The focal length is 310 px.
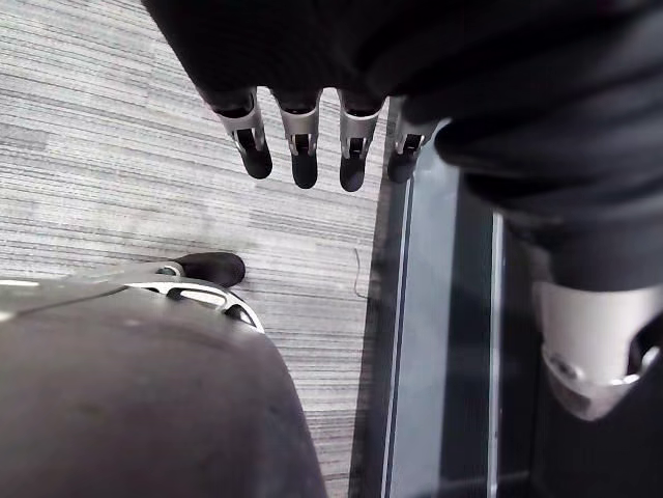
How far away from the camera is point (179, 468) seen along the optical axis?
8.8 cm

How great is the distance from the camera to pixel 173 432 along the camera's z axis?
0.315 ft

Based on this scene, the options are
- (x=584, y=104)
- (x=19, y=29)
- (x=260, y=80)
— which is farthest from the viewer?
(x=19, y=29)

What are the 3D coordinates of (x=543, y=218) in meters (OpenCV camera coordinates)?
(0.045, -0.009, 0.070)

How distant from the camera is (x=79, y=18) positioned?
0.517 metres

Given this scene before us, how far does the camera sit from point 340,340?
645 mm

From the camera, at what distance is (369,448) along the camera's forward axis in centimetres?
59.6

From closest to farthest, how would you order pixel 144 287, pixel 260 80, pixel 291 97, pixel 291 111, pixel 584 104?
pixel 584 104
pixel 260 80
pixel 291 97
pixel 291 111
pixel 144 287

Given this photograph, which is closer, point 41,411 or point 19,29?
point 41,411

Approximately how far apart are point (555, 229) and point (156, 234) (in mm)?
597

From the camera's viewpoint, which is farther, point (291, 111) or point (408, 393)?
point (408, 393)

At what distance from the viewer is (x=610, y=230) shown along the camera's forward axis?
6.6cm

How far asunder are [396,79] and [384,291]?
1.792 feet

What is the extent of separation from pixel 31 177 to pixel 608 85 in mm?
692

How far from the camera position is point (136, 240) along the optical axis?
1.746 ft

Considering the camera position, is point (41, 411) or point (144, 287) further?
point (144, 287)

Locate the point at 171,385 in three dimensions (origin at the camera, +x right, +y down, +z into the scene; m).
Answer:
(-0.060, 0.045, 0.111)

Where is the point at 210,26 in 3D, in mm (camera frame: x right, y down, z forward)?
(-26, -47, 64)

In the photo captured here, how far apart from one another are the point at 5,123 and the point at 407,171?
0.662 metres

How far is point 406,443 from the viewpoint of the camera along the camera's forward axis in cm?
52.7

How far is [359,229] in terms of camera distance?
66.8 centimetres

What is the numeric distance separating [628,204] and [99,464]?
0.132 meters

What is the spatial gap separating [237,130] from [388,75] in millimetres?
78
